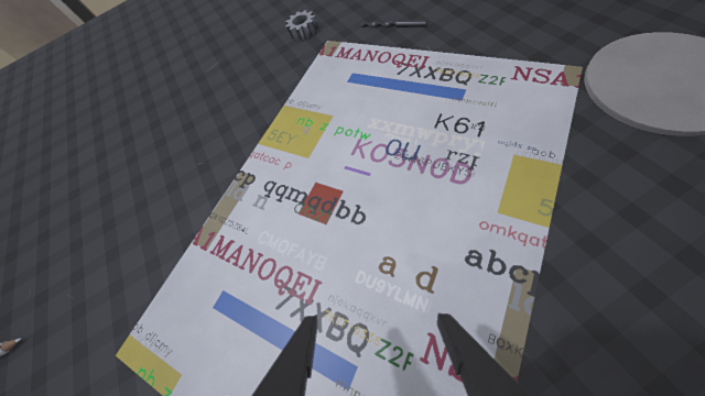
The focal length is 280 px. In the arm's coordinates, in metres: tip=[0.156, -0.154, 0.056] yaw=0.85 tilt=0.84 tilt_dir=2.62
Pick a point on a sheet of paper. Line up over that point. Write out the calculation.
Sheet of paper: pixel (371, 229)
Going straight down, the gripper lands at: (390, 326)
Offset right in the image ≈ -0.008 m
Offset up in the image ≈ 0.056 m
Image right, in the arm's axes = (cos(yaw), sin(yaw)) = (cos(0.85), sin(0.85)) = (0.660, 0.751)
Image up, in the arm's axes = (-sin(yaw), cos(yaw)) = (-0.751, 0.660)
Move = offset right × image right + offset up × image up = -0.008 × (0.660, 0.751) + 0.056 × (-0.751, 0.660) = (-0.047, 0.031) m
Goal = tip + move = (0.156, -0.154) + (-0.047, 0.031) = (0.109, -0.123) m
Length of the move = √((-0.047)² + 0.031²) = 0.056 m
Lined up before the move (within 0.02 m)? 0.056 ≥ 0.02, so no
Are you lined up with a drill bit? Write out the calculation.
Drill bit: pixel (397, 24)
Going straight down, the gripper lands at: (390, 326)
Offset right in the image ≈ 0.025 m
Offset up in the image ≈ 0.251 m
Image right, in the arm's axes = (cos(yaw), sin(yaw)) = (cos(0.85), sin(0.85)) = (0.660, 0.751)
Image up, in the arm's axes = (-sin(yaw), cos(yaw)) = (-0.751, 0.660)
Move = offset right × image right + offset up × image up = 0.025 × (0.660, 0.751) + 0.251 × (-0.751, 0.660) = (-0.172, 0.184) m
Goal = tip + move = (0.156, -0.154) + (-0.172, 0.184) = (-0.016, 0.030) m
Length of the move = √((-0.172)² + 0.184²) = 0.252 m
Lined up (within 0.02 m)? 0.252 ≥ 0.02, so no
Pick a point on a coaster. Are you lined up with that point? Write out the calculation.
Coaster: pixel (651, 81)
Going straight down, the gripper lands at: (390, 326)
Offset right in the image ≈ 0.175 m
Offset up in the image ≈ 0.136 m
Image right, in the arm's axes = (cos(yaw), sin(yaw)) = (cos(0.85), sin(0.85)) = (0.660, 0.751)
Image up, in the arm's axes = (-sin(yaw), cos(yaw)) = (-0.751, 0.660)
Move = offset right × image right + offset up × image up = 0.175 × (0.660, 0.751) + 0.136 × (-0.751, 0.660) = (0.013, 0.221) m
Goal = tip + move = (0.156, -0.154) + (0.013, 0.221) = (0.169, 0.067) m
Length of the move = √(0.013² + 0.221²) = 0.221 m
Lined up (within 0.02 m)? 0.221 ≥ 0.02, so no
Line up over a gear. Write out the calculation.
Gear: pixel (304, 29)
Going straight down, the gripper lands at: (390, 326)
Offset right in the image ≈ -0.062 m
Offset up in the image ≈ 0.265 m
Image right, in the arm's axes = (cos(yaw), sin(yaw)) = (cos(0.85), sin(0.85)) = (0.660, 0.751)
Image up, in the arm's axes = (-sin(yaw), cos(yaw)) = (-0.751, 0.660)
Move = offset right × image right + offset up × image up = -0.062 × (0.660, 0.751) + 0.265 × (-0.751, 0.660) = (-0.240, 0.128) m
Goal = tip + move = (0.156, -0.154) + (-0.240, 0.128) = (-0.084, -0.026) m
Length of the move = √((-0.240)² + 0.128²) = 0.272 m
Lined up before the move (within 0.02 m)? 0.272 ≥ 0.02, so no
